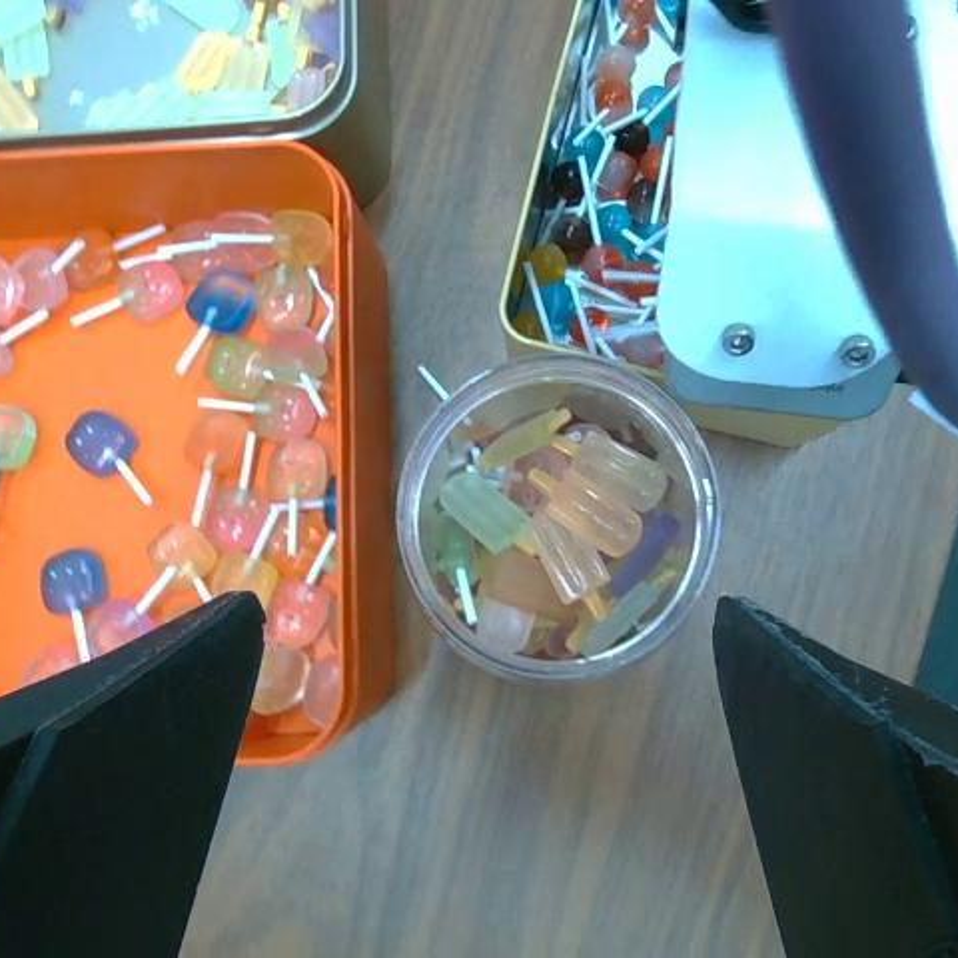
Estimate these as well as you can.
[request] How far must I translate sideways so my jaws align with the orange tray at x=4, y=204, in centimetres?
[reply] left by 17.0 centimetres
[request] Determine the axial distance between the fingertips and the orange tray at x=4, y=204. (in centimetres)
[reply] 16.8 centimetres
